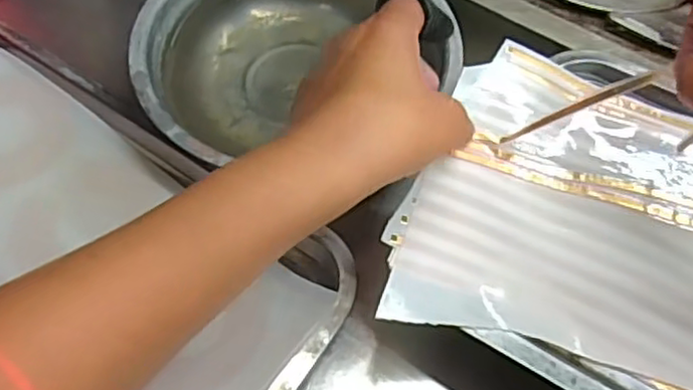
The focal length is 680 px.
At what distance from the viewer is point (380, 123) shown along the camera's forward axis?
27.7cm

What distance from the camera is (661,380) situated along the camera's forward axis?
33.2 centimetres

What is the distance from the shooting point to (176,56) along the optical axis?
441mm

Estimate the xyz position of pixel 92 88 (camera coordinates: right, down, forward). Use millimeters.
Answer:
(-167, -70, 438)

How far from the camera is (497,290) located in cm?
34.3

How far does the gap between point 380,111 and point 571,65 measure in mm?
188

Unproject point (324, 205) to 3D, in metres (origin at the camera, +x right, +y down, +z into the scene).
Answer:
(-0.009, 0.003, 0.267)

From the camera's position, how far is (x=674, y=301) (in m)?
0.349

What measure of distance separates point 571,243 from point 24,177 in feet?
1.057

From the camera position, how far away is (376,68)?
0.946 feet

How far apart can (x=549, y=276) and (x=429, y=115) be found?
0.381 ft

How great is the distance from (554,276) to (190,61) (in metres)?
0.262

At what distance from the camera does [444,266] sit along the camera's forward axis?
1.124ft

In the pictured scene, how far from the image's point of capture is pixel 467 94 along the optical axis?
15.60 inches

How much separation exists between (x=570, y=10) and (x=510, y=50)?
106 mm

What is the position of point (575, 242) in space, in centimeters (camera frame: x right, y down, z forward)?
(11.9, 2.3, 36.2)

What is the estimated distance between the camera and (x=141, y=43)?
414 millimetres

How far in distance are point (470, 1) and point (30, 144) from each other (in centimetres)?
30.3
